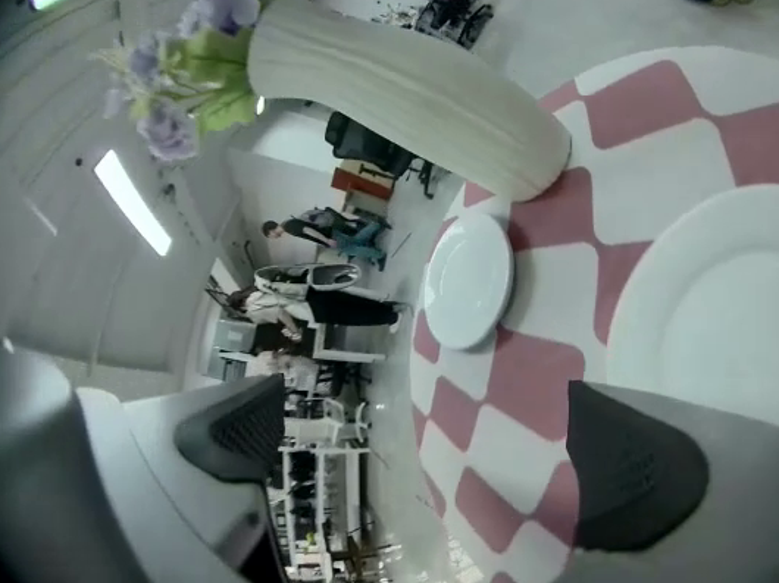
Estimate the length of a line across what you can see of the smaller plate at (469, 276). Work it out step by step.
Physical size ≈ 14.3 cm
Edge pixels: (446, 347), (490, 216)
Apparent size = √((490 − 446)² + (347 − 216)²) = 138 px
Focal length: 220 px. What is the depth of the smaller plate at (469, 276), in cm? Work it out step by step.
Distance from the camera = focal length × physical size ÷ apparent size = 220 × 14.3 ÷ 138 = 22.8 cm
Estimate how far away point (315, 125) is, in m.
3.454
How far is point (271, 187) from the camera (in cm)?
331.7
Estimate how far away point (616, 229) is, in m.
0.111
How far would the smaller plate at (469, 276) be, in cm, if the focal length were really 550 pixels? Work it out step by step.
Distance from the camera = focal length × physical size ÷ apparent size = 550 × 14.3 ÷ 138 = 57.0 cm
